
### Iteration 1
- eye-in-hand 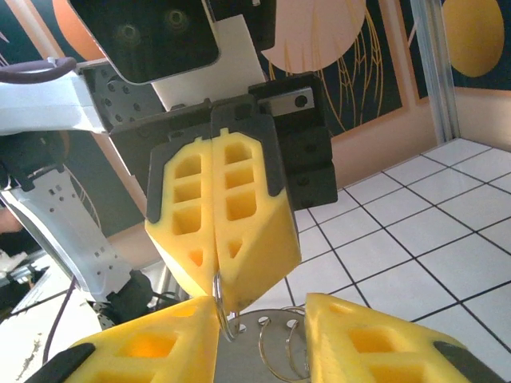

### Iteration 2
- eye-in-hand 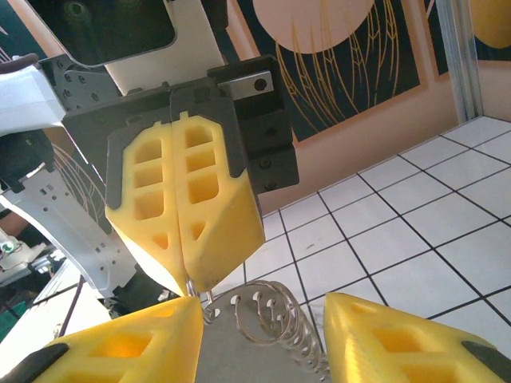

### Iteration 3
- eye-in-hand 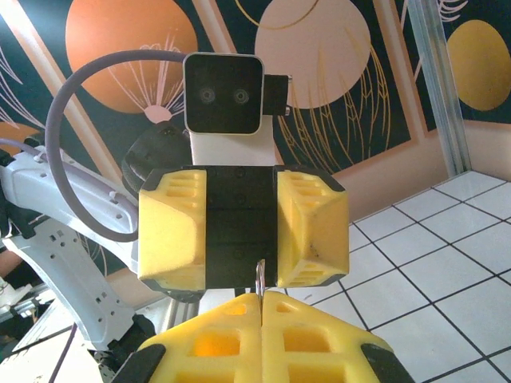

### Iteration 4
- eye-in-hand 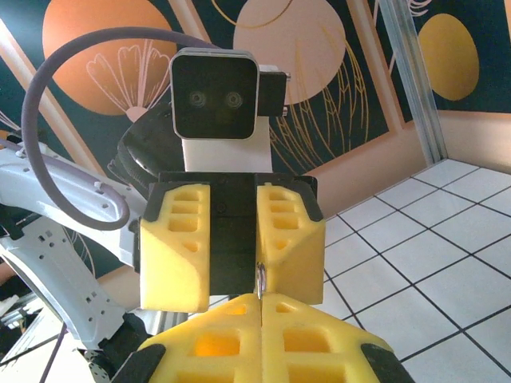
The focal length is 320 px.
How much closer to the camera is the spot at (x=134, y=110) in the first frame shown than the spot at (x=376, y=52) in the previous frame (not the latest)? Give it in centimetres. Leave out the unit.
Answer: 46.6
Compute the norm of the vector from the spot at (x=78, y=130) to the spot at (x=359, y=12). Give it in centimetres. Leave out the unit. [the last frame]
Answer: 67.5
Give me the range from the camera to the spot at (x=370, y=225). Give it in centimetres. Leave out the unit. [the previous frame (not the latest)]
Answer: 70.7
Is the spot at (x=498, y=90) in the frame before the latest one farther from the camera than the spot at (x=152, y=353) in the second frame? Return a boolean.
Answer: true
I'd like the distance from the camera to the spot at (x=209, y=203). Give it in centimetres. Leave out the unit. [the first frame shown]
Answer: 11.1
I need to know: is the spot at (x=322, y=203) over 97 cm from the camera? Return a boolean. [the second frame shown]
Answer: false
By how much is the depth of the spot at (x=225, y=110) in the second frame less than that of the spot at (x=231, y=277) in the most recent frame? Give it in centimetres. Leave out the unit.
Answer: 5.0
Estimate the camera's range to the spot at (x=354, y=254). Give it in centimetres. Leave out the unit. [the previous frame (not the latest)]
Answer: 63.8
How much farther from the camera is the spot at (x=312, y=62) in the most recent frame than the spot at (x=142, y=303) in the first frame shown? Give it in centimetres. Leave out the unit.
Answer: 21.2
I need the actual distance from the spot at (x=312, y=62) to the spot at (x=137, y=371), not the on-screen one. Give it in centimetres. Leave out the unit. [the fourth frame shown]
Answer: 75.7
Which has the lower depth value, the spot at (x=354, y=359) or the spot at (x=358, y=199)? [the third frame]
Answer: spot at (x=354, y=359)
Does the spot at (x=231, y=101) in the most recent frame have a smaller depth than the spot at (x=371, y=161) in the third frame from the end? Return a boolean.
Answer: true
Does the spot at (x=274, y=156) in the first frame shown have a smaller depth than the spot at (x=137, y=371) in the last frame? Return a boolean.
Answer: false
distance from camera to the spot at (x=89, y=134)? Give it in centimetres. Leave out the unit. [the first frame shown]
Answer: 71.4
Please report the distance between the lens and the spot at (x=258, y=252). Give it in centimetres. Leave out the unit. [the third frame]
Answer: 17.3
